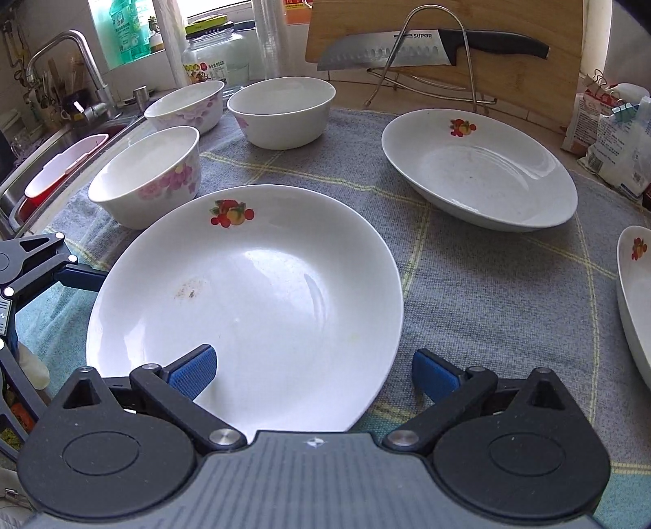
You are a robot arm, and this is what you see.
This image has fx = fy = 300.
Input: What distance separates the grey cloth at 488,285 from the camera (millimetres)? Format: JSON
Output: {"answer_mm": 173}
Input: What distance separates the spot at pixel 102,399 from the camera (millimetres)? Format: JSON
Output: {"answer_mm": 63}
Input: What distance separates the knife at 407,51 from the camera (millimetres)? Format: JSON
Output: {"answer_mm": 271}
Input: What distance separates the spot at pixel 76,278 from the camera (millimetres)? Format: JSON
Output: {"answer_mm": 168}
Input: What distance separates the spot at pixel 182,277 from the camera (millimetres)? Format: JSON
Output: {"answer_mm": 193}
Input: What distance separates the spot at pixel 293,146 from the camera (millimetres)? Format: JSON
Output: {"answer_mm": 275}
